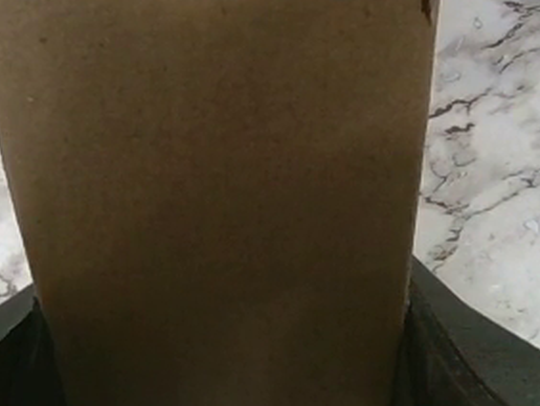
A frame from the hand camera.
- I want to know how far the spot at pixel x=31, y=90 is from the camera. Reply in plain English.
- The spot at pixel x=31, y=90 has a depth from the camera of 0.085 meters.
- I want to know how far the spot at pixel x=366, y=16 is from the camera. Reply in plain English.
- The spot at pixel x=366, y=16 has a depth from the camera of 0.076 meters.
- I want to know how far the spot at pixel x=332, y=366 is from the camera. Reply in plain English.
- The spot at pixel x=332, y=366 has a depth from the camera of 0.108 meters.
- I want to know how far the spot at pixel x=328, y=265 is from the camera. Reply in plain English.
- The spot at pixel x=328, y=265 has a depth from the camera of 0.098 meters.
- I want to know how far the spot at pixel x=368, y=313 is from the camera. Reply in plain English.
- The spot at pixel x=368, y=313 has a depth from the camera of 0.102 meters.
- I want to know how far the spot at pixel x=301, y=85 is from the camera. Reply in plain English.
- The spot at pixel x=301, y=85 has a depth from the camera of 0.081 meters.
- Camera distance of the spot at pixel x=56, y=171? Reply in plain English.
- In camera coordinates, the spot at pixel x=56, y=171 has a depth of 0.091 meters.
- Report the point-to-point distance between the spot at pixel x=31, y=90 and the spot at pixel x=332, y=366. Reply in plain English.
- Between the spot at pixel x=31, y=90 and the spot at pixel x=332, y=366, the distance is 0.056 meters.
